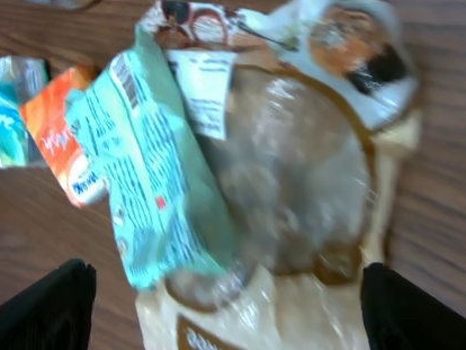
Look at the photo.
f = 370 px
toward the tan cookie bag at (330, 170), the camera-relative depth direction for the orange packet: closer
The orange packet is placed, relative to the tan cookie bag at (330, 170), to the left in this shot.
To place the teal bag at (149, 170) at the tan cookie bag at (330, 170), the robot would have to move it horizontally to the right in the image.
